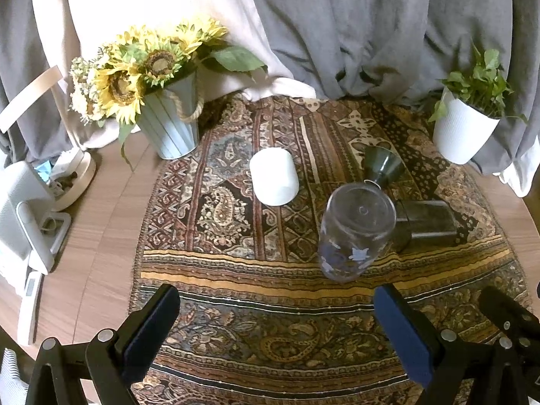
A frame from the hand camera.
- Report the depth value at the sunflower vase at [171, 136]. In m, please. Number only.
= 0.392
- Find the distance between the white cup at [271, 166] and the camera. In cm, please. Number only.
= 32.5
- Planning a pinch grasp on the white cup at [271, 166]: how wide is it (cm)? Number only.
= 6.3
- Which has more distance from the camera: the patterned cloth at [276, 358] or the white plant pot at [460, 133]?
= white plant pot
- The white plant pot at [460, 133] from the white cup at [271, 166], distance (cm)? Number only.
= 39.5
